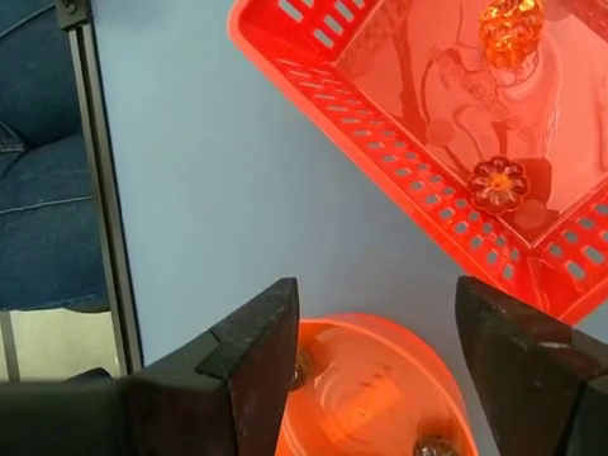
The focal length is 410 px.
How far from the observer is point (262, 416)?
0.074 m

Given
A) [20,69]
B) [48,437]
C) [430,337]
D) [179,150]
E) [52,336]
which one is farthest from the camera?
[52,336]

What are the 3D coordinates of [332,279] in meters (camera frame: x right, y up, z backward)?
(0.015, -0.026, -0.206)

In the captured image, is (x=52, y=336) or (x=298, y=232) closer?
(x=298, y=232)

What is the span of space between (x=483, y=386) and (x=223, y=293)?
168 millimetres

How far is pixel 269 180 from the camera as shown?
218 millimetres

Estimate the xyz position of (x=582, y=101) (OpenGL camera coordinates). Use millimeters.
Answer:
(108, 49, -150)

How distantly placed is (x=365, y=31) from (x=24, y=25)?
52.9 cm

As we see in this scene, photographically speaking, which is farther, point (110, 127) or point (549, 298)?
point (110, 127)

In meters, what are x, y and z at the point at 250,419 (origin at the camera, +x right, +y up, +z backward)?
(-0.008, -0.031, -0.067)

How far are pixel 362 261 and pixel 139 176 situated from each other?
0.489 feet

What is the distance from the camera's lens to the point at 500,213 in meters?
0.164

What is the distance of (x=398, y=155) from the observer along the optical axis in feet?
0.516

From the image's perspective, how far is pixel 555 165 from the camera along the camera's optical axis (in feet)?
0.509

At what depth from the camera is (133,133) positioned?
0.258 metres

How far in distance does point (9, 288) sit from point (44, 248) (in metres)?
0.086

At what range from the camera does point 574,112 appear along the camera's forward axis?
151 millimetres

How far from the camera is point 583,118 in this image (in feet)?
0.491

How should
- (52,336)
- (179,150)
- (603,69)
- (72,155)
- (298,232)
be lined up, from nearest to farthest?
1. (603,69)
2. (298,232)
3. (179,150)
4. (72,155)
5. (52,336)

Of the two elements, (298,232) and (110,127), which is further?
(110,127)

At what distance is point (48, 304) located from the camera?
0.554m

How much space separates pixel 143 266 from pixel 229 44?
0.463 feet

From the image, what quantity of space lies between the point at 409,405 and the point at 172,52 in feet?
0.742
